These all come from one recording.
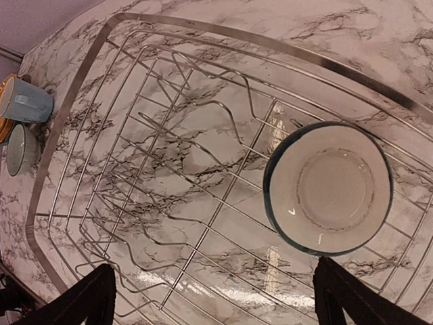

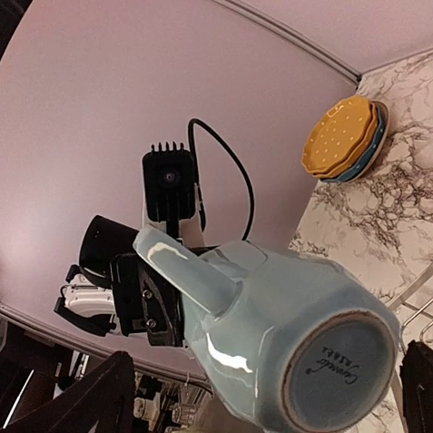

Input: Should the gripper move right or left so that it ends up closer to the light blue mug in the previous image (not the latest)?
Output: left
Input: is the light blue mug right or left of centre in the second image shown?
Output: right
